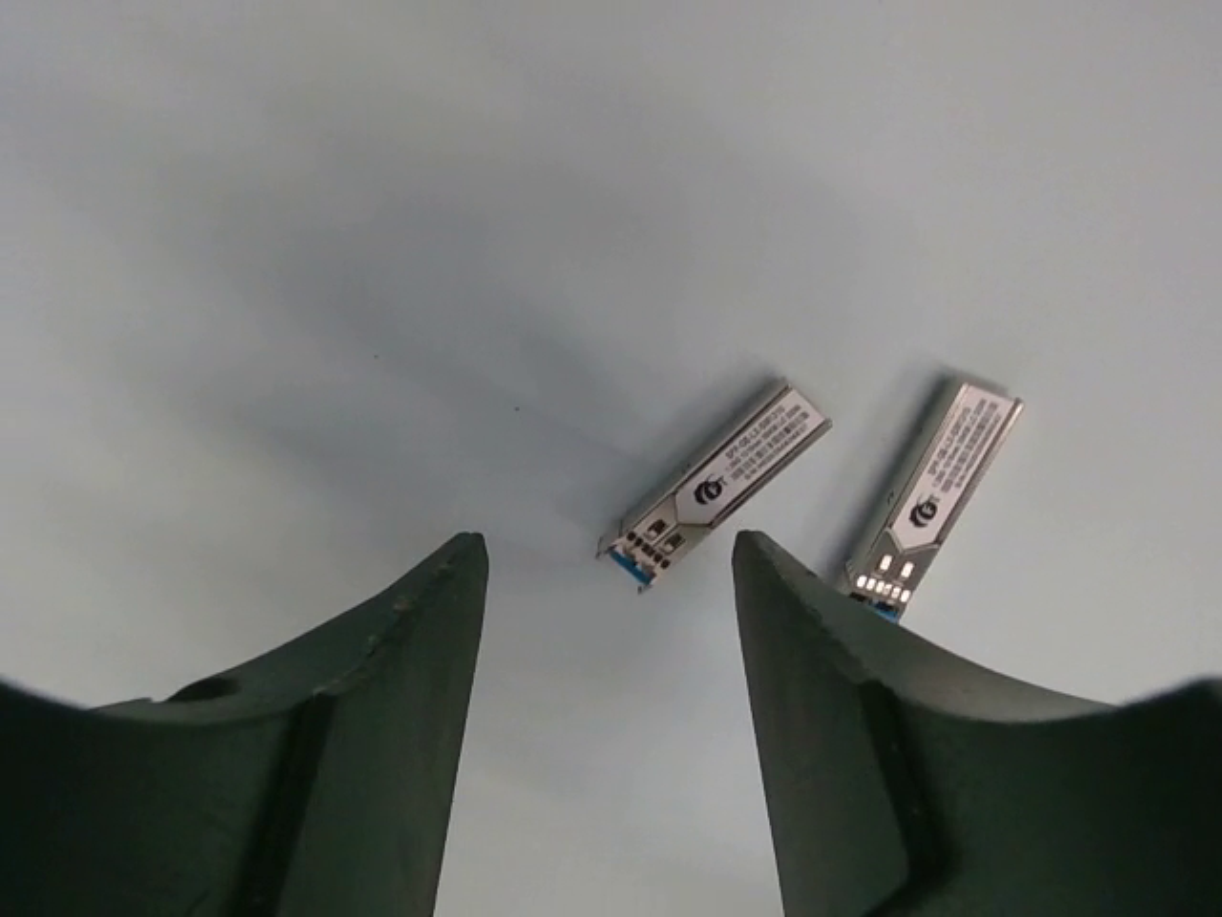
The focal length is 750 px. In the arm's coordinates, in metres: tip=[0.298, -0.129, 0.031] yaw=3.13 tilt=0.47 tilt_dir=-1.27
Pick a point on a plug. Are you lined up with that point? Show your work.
Plug: pixel (716, 488)
Where the gripper would land: (620, 514)
Error right in the picture ≈ 0.021 m
Error up in the picture ≈ 0.008 m
Picture right, in the arm's axes = (cos(yaw), sin(yaw)) = (cos(3.13), sin(3.13)) = (-1.000, 0.012)
Picture up, in the arm's axes = (-sin(yaw), cos(yaw)) = (-0.012, -1.000)
Move = error right · picture right + error up · picture up = 0.021 · (-1.000, 0.012) + 0.008 · (-0.012, -1.000) = (-0.021, -0.008) m
Goal = tip + move = (0.298, -0.129) + (-0.021, -0.008) = (0.277, -0.137) m
Length of the move = √((-0.021)² + (-0.008)²) = 0.022 m
Lined up (within 0.02 m)? 0.022 ≥ 0.02, so no
